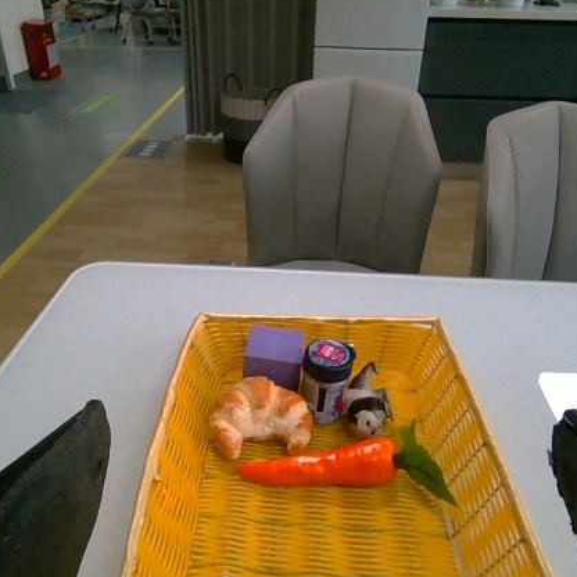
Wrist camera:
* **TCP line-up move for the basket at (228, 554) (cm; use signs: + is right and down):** [-4.6, 32.2]
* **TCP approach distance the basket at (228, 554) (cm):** 20.6
